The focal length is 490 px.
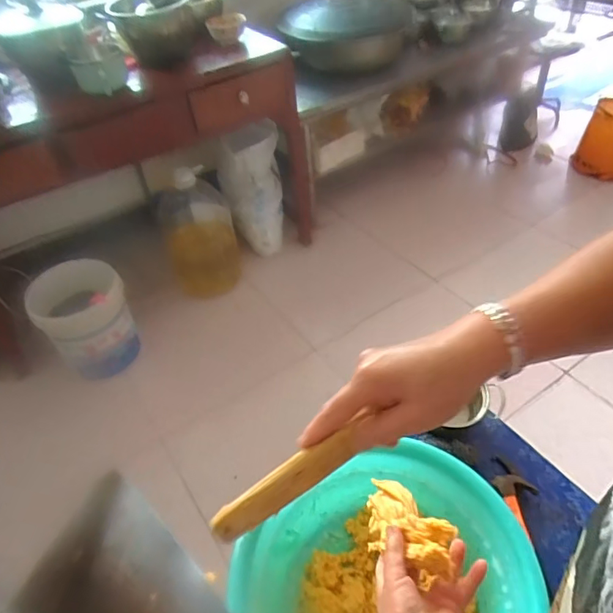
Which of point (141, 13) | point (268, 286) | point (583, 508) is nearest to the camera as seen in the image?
point (583, 508)

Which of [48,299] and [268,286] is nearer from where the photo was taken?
[48,299]

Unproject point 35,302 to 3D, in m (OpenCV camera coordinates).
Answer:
(-0.806, -0.012, 1.458)

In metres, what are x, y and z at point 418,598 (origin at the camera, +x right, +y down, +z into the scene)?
(0.103, 0.270, 0.453)

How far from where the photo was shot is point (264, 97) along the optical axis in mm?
1637

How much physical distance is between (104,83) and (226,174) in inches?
22.75

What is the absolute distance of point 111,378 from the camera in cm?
167.5

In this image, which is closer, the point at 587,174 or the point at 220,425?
the point at 220,425

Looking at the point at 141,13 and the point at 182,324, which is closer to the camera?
the point at 141,13

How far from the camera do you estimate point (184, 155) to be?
5.629 ft

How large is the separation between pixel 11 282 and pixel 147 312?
1.930ft

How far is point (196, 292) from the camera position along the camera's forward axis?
1948 mm

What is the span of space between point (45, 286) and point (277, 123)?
94.8cm

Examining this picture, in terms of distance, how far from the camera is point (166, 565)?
360mm

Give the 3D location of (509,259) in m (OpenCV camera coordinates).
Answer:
(0.812, -0.187, 1.955)

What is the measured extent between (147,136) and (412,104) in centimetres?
123.7

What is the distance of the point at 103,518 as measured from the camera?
1.269 feet

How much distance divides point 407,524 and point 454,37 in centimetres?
230.2

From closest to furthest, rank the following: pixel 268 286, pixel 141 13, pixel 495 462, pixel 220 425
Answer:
pixel 495 462, pixel 141 13, pixel 220 425, pixel 268 286

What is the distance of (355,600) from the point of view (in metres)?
0.75

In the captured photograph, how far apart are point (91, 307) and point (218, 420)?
1.818 feet

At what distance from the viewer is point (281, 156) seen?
1911 mm

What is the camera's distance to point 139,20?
137.6 centimetres
